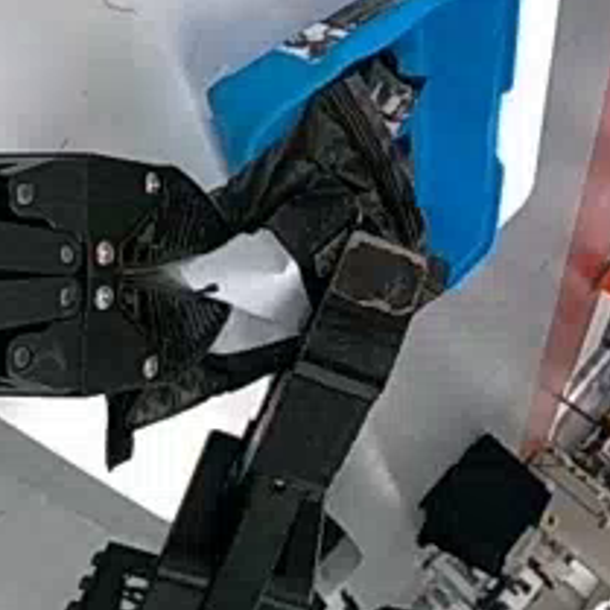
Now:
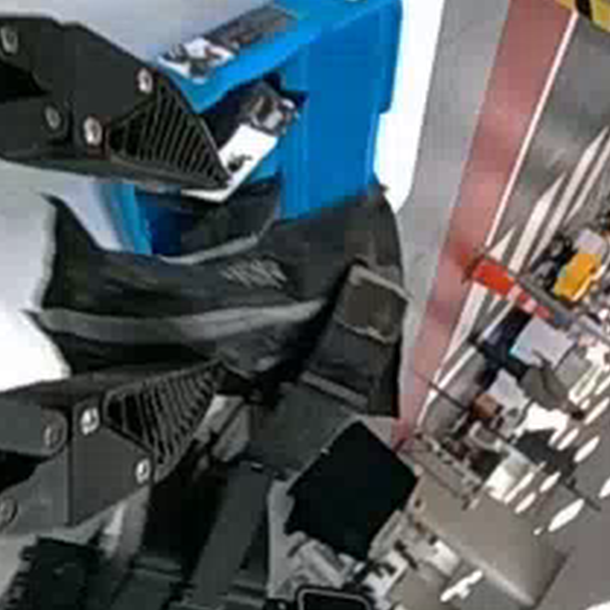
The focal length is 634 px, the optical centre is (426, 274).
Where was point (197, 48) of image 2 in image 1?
[315, 32]
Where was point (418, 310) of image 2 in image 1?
[543, 323]
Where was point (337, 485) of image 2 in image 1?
[468, 499]
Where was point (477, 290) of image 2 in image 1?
[605, 299]
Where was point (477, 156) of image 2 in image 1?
[600, 159]
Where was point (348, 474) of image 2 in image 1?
[478, 487]
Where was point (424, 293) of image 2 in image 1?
[550, 304]
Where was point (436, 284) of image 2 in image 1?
[562, 296]
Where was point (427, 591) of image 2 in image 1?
out of view
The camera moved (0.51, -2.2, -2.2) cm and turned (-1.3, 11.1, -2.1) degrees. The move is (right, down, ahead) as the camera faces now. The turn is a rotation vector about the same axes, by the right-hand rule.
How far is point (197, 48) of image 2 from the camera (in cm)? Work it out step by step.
Match in image 1: (315, 32)
Lens distortion: small
Corrected for the turn = (315, 32) rotated by (1.3, -11.1, 2.1) degrees = (191, -5)
Parallax in y = -5 − 48 = -53 px
Pixels from centre = -5 − 274 = -279 px
Depth = (focal length × move down − pixels from centre × move ahead) / parallax = (634 × (-2.2) − (-279) × (-2.2)) / (-53) = (-1394.8 − 613.8) / (-53) = -2008.6 / (-53) = 37.9 cm
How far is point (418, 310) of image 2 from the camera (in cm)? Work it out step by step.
Match in image 1: (543, 323)
Lens distortion: small
Corrected for the turn = (543, 323) rotated by (1.3, -11.1, 2.1) degrees = (417, 310)
Parallax in x = 417 − 418 = -1 px, too small to triangulate
Depth ≈ 454.1 cm
